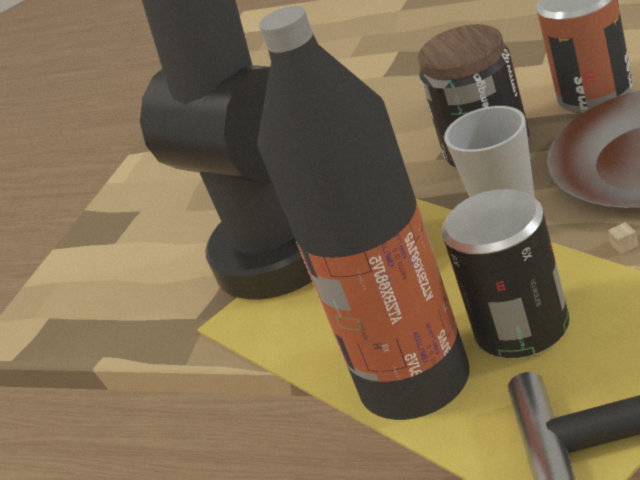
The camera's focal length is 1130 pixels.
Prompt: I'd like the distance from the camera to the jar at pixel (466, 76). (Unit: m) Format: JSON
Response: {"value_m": 1.016}

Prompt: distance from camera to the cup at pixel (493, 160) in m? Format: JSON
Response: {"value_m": 0.918}

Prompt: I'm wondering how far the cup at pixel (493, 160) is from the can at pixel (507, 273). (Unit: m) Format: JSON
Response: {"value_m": 0.148}

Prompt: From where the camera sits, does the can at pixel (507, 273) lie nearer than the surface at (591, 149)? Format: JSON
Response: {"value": true}

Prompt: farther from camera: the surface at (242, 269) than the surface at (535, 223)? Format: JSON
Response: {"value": true}

